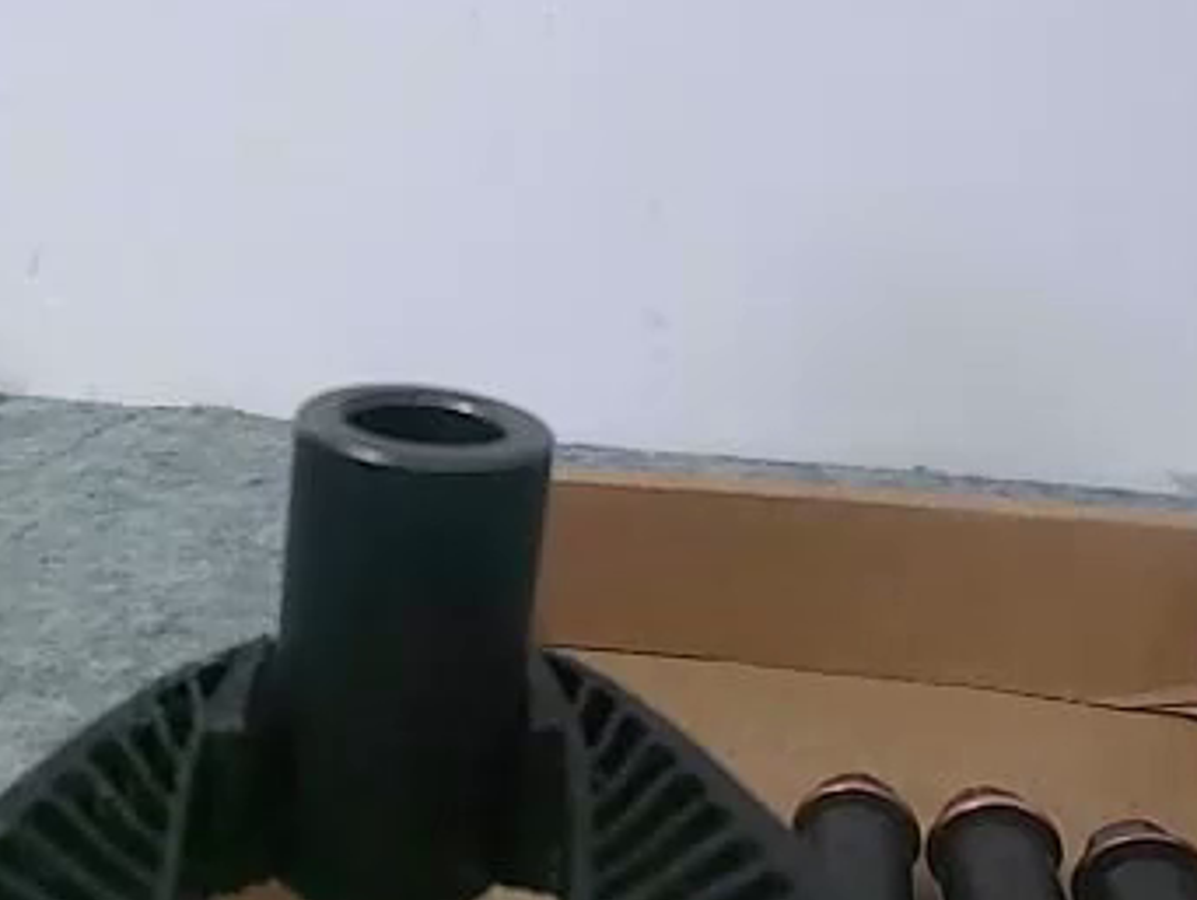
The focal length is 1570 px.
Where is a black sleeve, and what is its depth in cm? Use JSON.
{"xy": [418, 604], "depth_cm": 11.1}
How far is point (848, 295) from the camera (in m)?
0.447
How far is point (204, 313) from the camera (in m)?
0.512
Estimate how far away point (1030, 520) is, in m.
0.323
